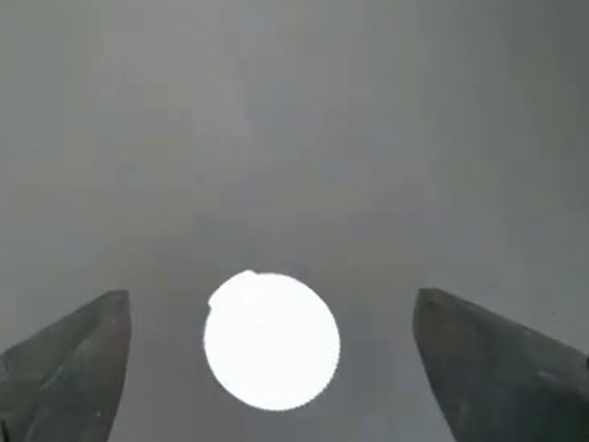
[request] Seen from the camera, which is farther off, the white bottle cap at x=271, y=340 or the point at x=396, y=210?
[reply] The point at x=396, y=210
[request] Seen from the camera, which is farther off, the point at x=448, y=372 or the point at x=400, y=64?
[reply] The point at x=400, y=64
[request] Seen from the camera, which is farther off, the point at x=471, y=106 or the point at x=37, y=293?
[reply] The point at x=471, y=106
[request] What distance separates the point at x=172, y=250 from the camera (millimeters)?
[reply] 164 millimeters
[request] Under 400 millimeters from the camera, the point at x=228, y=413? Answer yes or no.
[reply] Yes
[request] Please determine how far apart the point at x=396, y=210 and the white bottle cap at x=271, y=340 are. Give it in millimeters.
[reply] 83 millimeters
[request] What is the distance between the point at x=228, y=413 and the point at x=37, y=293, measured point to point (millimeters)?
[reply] 72 millimeters
